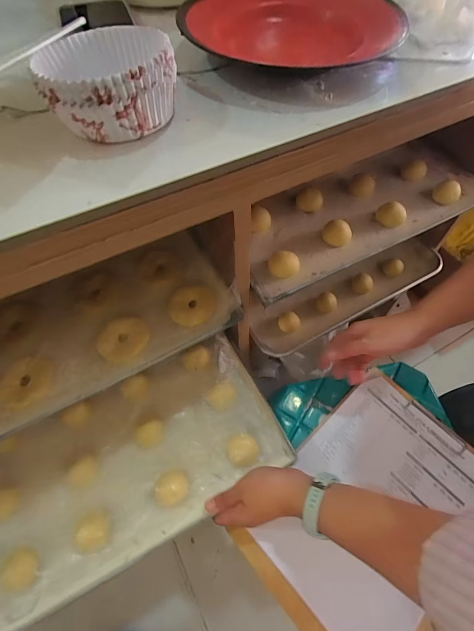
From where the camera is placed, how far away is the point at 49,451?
43.9 centimetres

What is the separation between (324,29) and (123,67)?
0.207 m

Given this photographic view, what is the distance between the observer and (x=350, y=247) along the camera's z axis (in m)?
0.444

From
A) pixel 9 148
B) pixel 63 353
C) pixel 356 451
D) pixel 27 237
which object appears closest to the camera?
pixel 27 237

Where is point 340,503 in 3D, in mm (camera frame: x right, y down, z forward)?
(101, 184, 310)

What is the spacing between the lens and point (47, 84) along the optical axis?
0.719ft

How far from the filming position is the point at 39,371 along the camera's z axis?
1.182 ft

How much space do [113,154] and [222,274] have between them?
0.584 ft

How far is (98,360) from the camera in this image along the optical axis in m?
0.364

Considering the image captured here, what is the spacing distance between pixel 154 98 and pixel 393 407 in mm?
502

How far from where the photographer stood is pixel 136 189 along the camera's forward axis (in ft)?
0.755

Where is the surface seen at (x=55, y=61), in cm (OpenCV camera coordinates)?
(-14.4, -20.3, 25.9)

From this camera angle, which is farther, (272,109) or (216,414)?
(216,414)

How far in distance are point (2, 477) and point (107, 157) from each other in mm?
425

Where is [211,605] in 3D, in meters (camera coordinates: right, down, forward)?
(-0.058, 0.673, 0.744)

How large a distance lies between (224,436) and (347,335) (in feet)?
0.682

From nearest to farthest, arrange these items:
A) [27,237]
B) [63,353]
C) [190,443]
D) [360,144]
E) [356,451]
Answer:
[27,237], [360,144], [63,353], [190,443], [356,451]

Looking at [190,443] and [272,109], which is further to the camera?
[190,443]

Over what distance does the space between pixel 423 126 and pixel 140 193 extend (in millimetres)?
292

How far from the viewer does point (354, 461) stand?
1.499 feet

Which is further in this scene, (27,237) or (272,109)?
(272,109)

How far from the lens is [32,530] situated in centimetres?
39.6

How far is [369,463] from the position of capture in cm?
45.5
